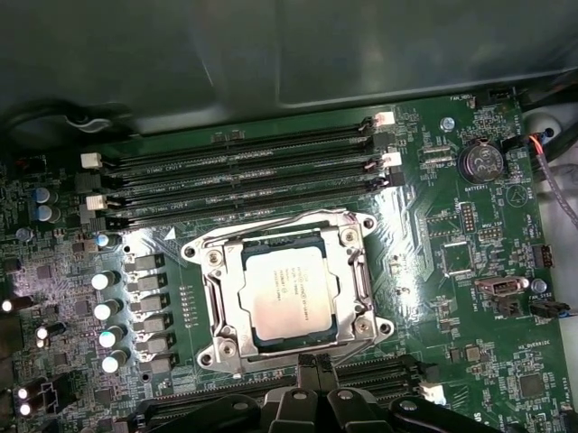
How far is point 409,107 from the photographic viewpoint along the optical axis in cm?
19.4

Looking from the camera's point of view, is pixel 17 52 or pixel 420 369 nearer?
pixel 17 52

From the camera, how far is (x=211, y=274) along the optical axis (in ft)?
0.59

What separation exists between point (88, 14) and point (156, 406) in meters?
0.17

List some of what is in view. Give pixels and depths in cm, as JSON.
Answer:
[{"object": "cpu cover", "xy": [360, 271], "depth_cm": 18.3}]

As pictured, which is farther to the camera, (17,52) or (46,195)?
(46,195)

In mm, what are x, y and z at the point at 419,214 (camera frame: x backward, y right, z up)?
(-192, 71, 4)

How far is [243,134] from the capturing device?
188 millimetres

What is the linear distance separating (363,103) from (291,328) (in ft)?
0.41

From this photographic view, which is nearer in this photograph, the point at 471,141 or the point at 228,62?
the point at 228,62

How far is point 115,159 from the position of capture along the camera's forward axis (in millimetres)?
183

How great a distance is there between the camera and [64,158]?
184 mm

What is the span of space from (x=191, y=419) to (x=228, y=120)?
14.1 centimetres

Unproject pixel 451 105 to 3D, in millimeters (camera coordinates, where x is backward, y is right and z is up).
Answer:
(-195, 89, 63)

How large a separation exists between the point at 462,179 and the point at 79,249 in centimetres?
20.6

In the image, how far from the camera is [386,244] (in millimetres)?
190

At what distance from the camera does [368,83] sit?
17.0 cm

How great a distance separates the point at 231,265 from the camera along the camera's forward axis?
179 mm
